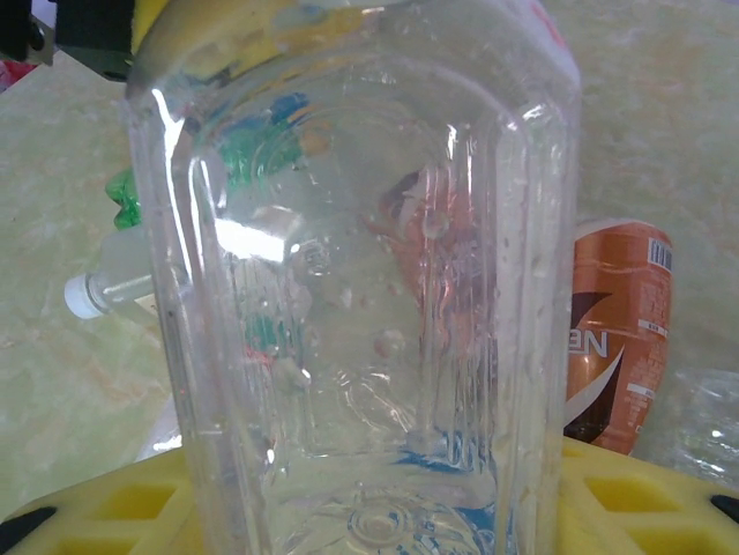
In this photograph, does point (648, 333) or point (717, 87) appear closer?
point (648, 333)

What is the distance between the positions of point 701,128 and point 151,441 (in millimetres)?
440

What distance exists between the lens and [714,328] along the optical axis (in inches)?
10.33

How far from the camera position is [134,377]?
30.9 cm

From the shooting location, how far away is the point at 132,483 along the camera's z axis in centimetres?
7.1

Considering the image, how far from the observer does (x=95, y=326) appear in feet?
1.09

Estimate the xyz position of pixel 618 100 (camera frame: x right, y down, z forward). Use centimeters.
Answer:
(19.3, -14.0, 35.0)

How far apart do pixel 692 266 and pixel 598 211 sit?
2.61 inches

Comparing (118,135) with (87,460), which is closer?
(87,460)

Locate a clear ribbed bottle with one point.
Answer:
(370, 288)

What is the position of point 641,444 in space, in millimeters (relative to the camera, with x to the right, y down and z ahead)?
(146, 90, 242)

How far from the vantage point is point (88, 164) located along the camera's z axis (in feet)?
1.37

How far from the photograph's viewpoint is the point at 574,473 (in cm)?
7.0

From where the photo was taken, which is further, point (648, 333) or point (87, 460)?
point (87, 460)

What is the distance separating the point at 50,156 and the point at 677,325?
54.3 cm

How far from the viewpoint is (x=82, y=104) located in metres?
0.46

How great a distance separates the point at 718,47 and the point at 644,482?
431 millimetres

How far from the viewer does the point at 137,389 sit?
12.00 inches
